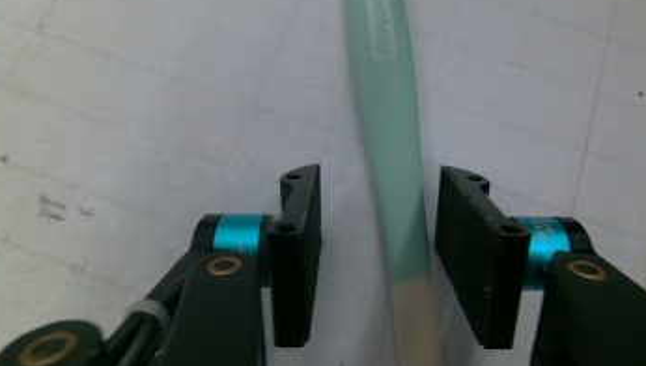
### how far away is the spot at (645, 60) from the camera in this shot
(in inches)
4.8 in

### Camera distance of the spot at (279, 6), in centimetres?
12.8 cm

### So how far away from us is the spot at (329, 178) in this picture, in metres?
0.115 m

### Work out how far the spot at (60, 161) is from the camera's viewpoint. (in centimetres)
11.8 cm

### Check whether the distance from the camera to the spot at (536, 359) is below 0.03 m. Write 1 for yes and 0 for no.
0

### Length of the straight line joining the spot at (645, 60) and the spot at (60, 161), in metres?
0.178 m

